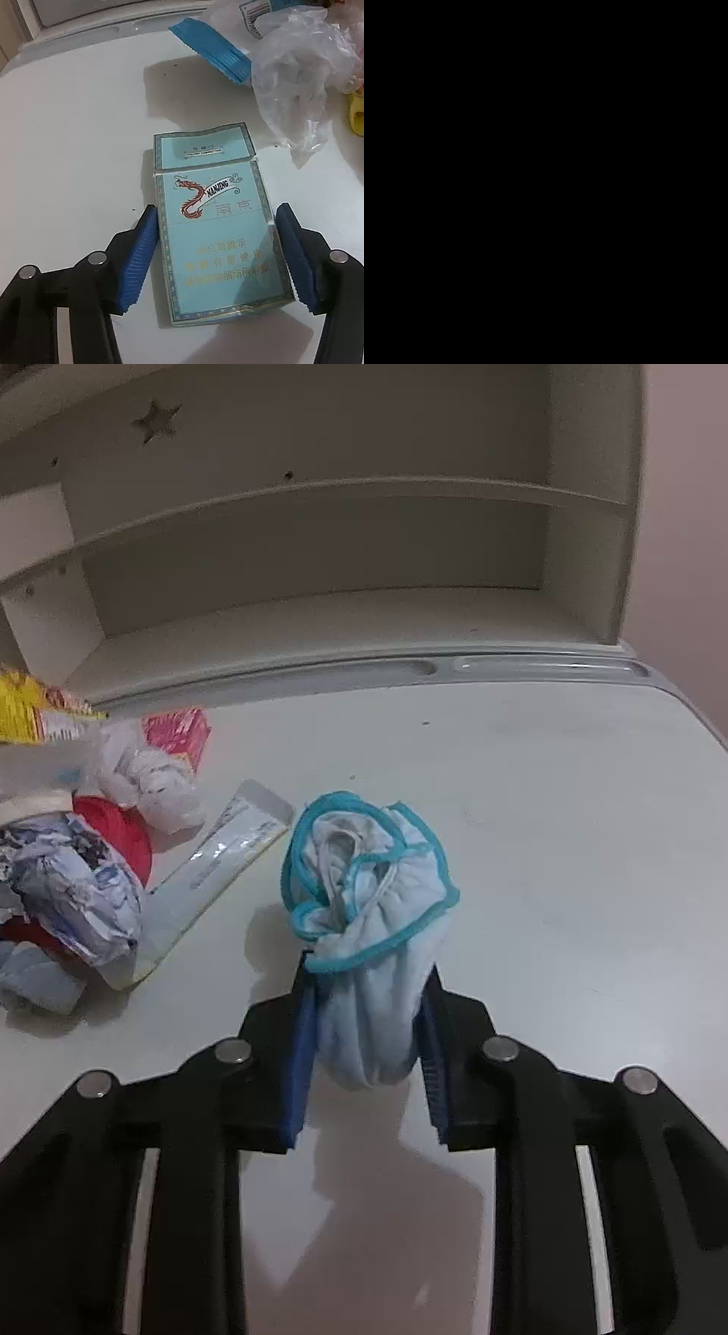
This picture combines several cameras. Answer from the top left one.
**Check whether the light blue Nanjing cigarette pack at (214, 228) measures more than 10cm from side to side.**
no

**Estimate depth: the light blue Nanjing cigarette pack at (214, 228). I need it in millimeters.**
114mm

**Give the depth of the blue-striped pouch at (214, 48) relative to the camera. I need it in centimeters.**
14.6cm

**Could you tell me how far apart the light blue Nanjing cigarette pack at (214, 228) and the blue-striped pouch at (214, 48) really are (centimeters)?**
10.3cm

